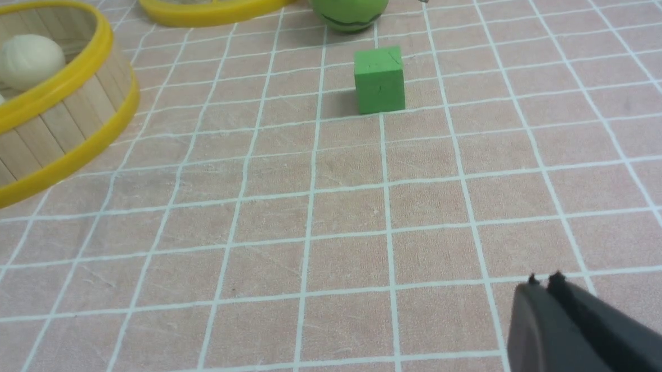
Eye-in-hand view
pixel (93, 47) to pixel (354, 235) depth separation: 10.8 cm
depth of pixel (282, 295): 28.4 cm
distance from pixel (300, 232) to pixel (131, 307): 10.7 cm
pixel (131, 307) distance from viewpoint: 29.8 cm
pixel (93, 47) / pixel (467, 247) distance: 33.1 cm
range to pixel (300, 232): 31.9 cm
